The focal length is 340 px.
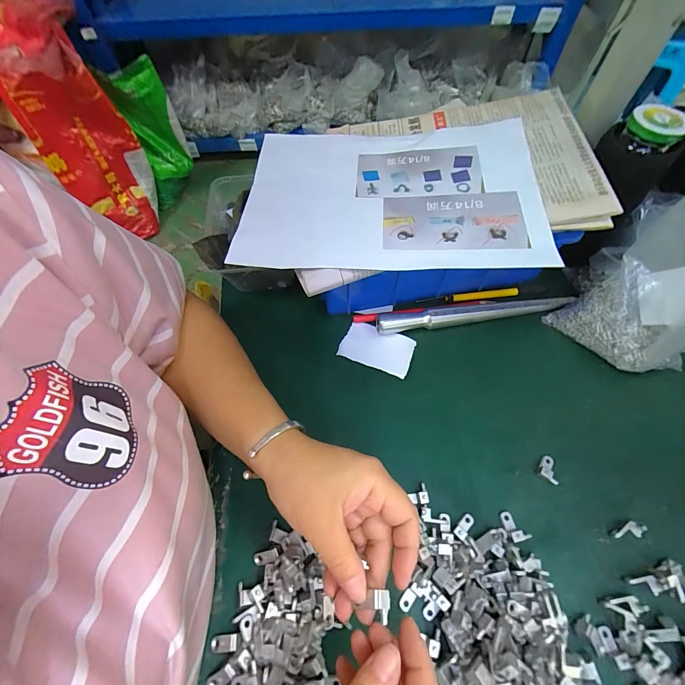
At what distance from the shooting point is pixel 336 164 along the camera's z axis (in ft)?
1.276

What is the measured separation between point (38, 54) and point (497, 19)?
1.730 meters

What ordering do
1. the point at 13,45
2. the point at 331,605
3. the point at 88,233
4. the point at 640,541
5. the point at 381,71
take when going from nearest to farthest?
1. the point at 88,233
2. the point at 331,605
3. the point at 640,541
4. the point at 13,45
5. the point at 381,71

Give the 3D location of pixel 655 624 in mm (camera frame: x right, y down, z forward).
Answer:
(244, 220, 262)

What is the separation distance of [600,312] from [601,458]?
149 mm

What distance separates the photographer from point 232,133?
2.346m

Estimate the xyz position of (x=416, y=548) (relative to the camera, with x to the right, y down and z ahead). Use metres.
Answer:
(0.047, 0.133, 0.216)

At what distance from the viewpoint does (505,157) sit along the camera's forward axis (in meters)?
0.353

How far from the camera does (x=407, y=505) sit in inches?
8.73

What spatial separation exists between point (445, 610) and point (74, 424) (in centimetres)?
28.2

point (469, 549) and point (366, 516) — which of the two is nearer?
point (366, 516)

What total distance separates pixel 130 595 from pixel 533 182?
449 millimetres

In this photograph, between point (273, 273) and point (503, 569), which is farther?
point (273, 273)

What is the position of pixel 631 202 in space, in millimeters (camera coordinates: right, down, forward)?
(307, -149, 357)

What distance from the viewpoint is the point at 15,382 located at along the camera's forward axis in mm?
144

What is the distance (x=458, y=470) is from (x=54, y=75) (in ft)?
6.288

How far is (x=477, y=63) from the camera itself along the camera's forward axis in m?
1.469

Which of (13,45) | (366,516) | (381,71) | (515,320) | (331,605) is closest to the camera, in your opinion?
(366,516)

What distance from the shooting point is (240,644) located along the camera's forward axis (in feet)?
0.818

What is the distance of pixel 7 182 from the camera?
0.518 ft

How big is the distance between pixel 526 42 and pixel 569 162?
4.843 ft

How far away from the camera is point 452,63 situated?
149.9 centimetres

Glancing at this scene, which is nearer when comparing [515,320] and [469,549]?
[469,549]
